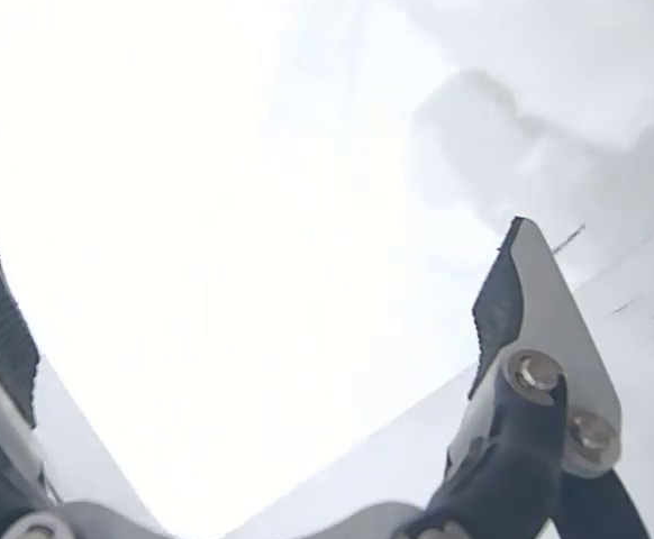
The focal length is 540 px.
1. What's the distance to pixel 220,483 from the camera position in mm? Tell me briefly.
From where the picture was taken, pixel 220,483 is about 377 millimetres away.
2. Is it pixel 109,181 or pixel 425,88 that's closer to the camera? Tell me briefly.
Of pixel 109,181 and pixel 425,88, nearest the camera position is pixel 425,88.
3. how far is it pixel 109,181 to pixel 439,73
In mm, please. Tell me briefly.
The direct distance between pixel 109,181 and pixel 439,73 works out to 230 millimetres.
